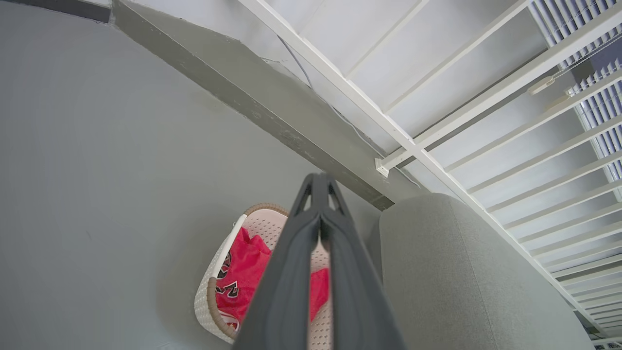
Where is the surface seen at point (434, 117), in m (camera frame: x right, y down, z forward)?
(0.563, -0.226, 1.067)

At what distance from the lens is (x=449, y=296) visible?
1.542ft

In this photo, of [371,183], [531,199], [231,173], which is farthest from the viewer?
[531,199]

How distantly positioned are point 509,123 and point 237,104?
3.599ft

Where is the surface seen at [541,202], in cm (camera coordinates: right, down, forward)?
(110.4, 16.8, 108.8)

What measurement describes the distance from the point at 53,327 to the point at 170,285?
15.5cm

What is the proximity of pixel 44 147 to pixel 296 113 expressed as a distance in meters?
0.63

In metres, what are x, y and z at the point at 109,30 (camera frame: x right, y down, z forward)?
(-0.526, -0.360, 0.595)

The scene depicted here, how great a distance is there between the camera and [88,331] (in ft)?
1.03

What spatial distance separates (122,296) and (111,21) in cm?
67.7

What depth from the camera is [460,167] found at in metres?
0.97

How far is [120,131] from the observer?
0.49 meters

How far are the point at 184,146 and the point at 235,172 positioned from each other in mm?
135

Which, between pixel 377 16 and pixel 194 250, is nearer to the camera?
pixel 194 250

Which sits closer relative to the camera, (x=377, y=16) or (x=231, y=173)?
(x=231, y=173)

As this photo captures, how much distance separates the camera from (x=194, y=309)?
41.2 centimetres

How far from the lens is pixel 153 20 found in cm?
60.9

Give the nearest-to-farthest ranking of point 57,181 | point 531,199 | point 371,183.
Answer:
point 57,181 < point 371,183 < point 531,199

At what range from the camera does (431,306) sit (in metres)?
0.48

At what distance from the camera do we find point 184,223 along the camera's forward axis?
47.7 cm

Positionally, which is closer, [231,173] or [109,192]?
[109,192]

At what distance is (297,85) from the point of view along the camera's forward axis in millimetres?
953

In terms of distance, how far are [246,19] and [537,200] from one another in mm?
1469
